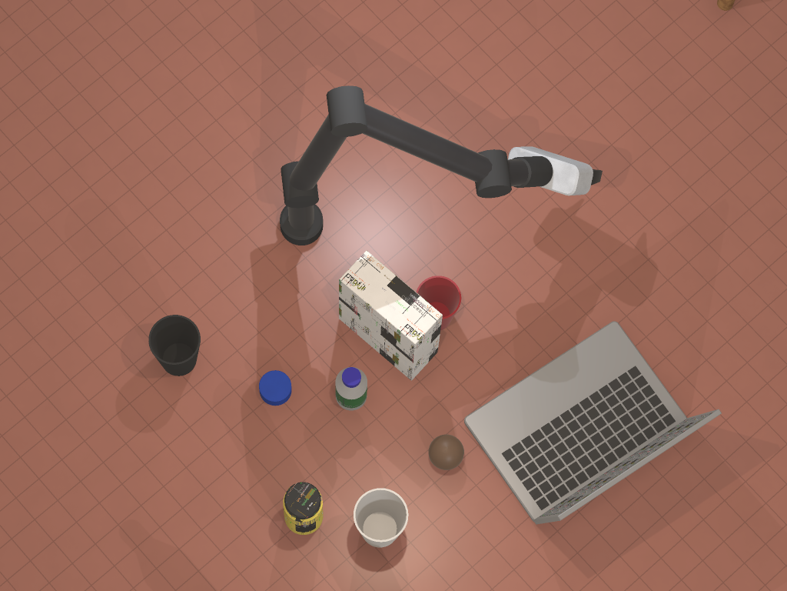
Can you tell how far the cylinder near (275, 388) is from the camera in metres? 3.87
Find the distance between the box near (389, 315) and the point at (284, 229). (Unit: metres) 0.31
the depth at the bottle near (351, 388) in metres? 3.81
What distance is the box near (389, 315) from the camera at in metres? 3.73
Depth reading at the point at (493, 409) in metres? 3.89
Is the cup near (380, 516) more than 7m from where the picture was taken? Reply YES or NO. NO
